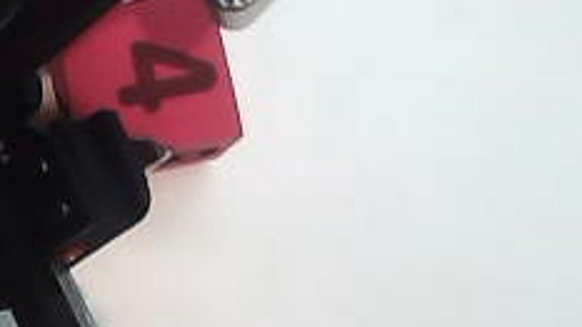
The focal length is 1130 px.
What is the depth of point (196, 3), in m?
0.349
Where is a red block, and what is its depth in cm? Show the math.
Location: (151, 66)
Edge pixels: (60, 102), (229, 66)
Size in pixels = sqrt((229 - 60)**2 + (102 - 66)**2) = 173 px
Real size ~ 5.4 cm
Depth = focal length * real size / size in pixels = 1130 * 5.4 / 173 = 35.3 cm
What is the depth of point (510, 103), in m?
0.424
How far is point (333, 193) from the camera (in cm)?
41.1
